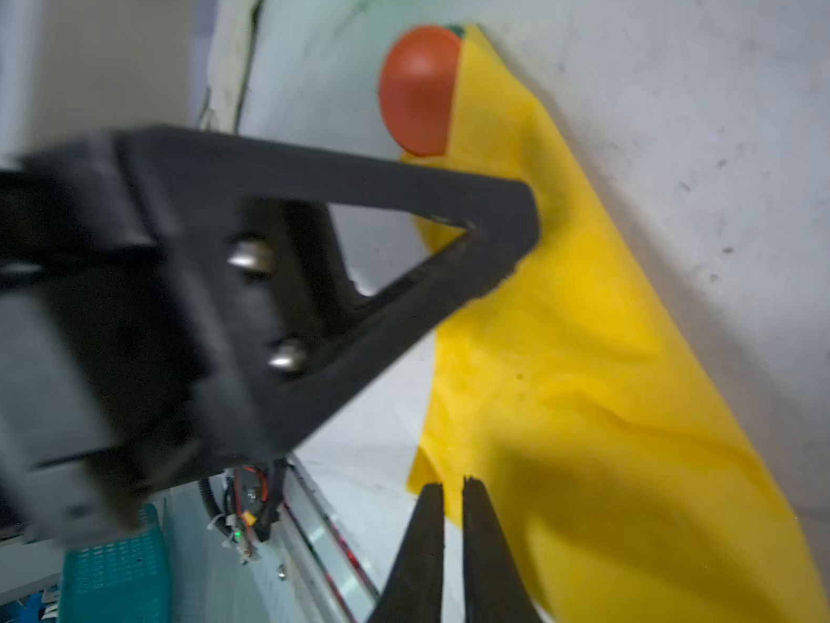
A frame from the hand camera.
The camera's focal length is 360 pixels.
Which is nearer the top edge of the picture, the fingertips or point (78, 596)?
the fingertips
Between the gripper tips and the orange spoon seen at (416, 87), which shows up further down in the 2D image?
the gripper tips
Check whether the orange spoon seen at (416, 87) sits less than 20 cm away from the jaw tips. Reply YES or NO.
YES
